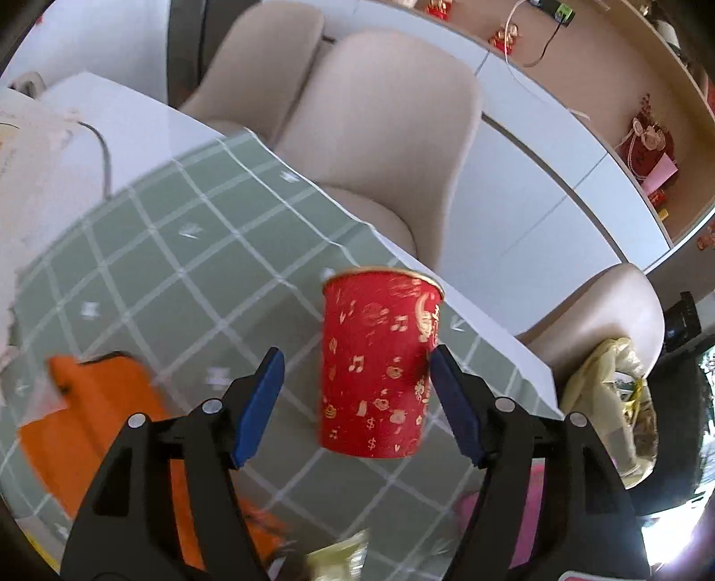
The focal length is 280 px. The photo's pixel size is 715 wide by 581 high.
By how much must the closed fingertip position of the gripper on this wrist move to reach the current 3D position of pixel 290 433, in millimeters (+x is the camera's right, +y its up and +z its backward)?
(-36, -49, -5)

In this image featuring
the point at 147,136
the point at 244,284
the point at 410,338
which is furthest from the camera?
the point at 147,136

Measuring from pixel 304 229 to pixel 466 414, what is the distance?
17.1 cm

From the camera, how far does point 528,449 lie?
0.173ft

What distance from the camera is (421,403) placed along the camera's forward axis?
0.116 metres

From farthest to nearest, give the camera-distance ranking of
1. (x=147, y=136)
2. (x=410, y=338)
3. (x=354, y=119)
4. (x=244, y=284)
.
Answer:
(x=354, y=119) → (x=147, y=136) → (x=244, y=284) → (x=410, y=338)

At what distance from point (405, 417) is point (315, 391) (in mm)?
62

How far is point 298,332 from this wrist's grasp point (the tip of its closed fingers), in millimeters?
50

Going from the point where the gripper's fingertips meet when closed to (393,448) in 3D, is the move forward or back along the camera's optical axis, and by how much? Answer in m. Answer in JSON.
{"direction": "back", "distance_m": 0.026}

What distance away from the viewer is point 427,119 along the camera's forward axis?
544 millimetres

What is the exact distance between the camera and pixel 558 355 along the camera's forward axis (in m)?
0.227

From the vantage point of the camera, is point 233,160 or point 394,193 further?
point 394,193

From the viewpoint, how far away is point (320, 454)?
134mm

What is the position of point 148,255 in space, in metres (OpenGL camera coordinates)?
(-0.146, 0.021, -0.153)

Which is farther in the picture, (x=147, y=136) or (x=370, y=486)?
(x=147, y=136)

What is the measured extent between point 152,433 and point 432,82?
2.312ft

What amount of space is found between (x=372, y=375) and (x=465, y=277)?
101.3 centimetres

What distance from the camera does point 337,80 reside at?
0.484 meters

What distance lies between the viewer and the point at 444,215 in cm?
66.0

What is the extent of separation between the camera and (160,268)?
15.3 centimetres

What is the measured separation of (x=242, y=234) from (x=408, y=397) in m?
0.155

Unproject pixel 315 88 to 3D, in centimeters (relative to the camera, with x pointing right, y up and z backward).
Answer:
(-8.8, 44.4, -50.0)

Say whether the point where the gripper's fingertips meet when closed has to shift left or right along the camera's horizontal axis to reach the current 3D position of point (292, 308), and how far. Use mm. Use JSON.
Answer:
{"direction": "left", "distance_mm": 40}

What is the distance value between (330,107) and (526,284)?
88.1 cm

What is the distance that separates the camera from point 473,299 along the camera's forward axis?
1.083m

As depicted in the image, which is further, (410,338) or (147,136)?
(147,136)

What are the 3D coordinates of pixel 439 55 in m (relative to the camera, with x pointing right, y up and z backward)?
(0.193, 0.527, -0.443)
